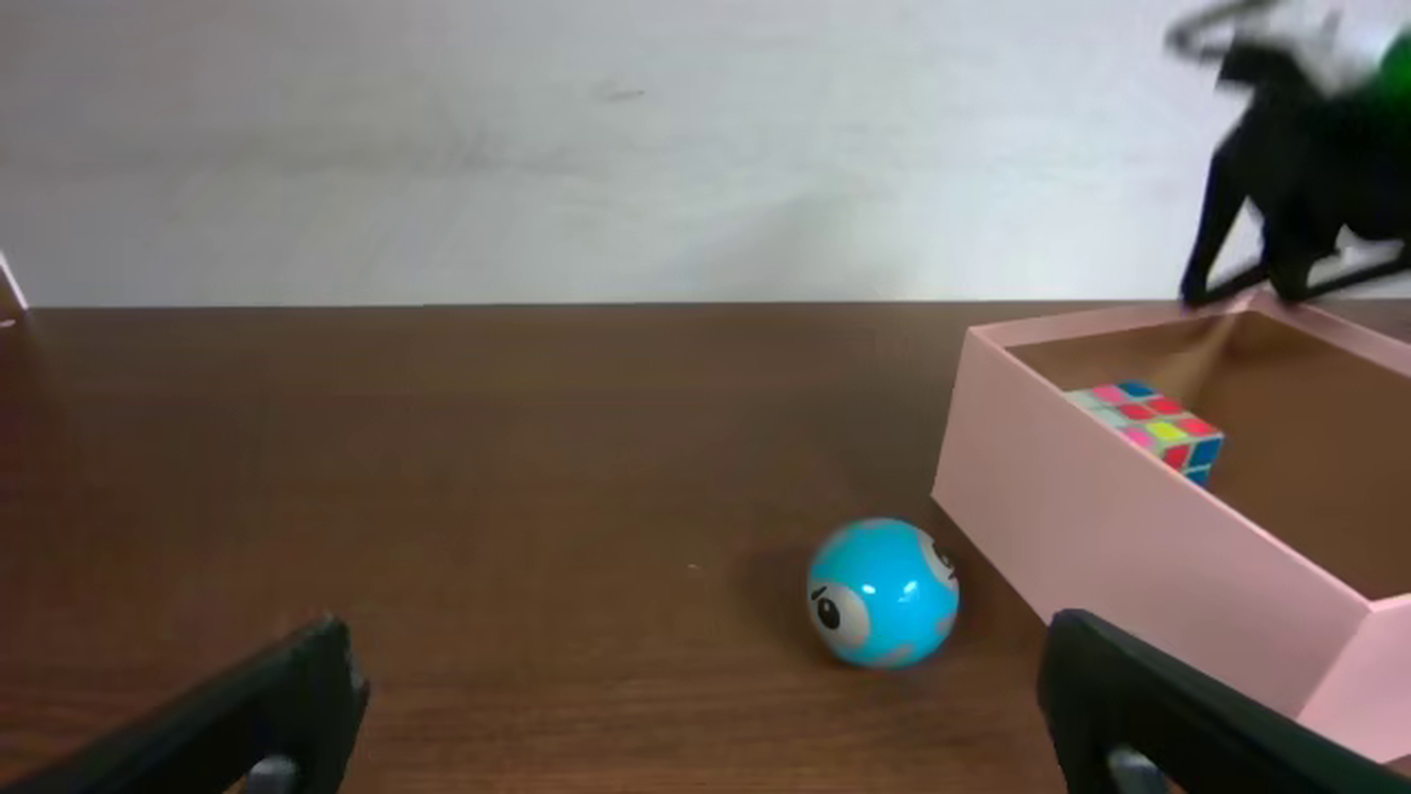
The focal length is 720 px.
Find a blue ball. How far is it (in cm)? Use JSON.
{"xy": [885, 587], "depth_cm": 26.5}
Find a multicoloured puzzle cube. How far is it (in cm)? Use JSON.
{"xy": [1149, 417], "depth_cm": 35.3}
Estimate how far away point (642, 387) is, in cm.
49.4
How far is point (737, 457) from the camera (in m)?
0.424
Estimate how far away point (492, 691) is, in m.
0.283
